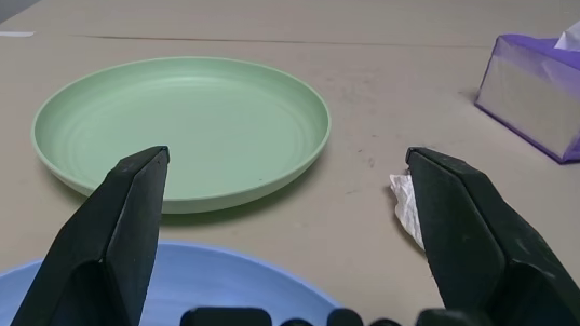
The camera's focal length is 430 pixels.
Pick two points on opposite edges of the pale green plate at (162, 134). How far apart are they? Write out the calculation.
True size ~ 18.3 cm
Endpoints: (32, 134), (327, 134)
Size in pixels = 327 - 32 = 295 px
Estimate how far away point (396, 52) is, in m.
0.490
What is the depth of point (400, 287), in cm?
19.6
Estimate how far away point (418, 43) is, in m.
0.520
